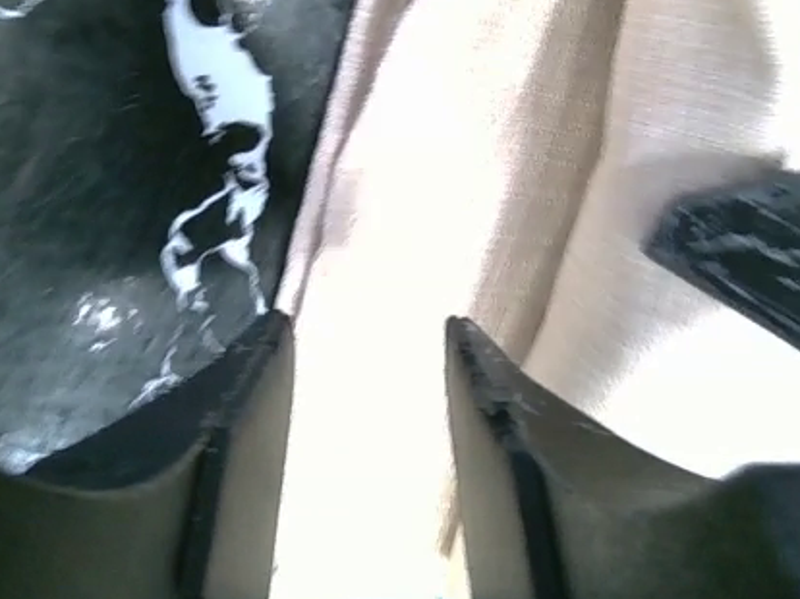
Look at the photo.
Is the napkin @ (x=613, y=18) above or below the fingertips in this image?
Above

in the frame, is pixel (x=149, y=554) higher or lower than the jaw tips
Lower

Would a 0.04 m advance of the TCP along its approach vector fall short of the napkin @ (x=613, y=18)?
Yes

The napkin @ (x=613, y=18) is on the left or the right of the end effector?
Right

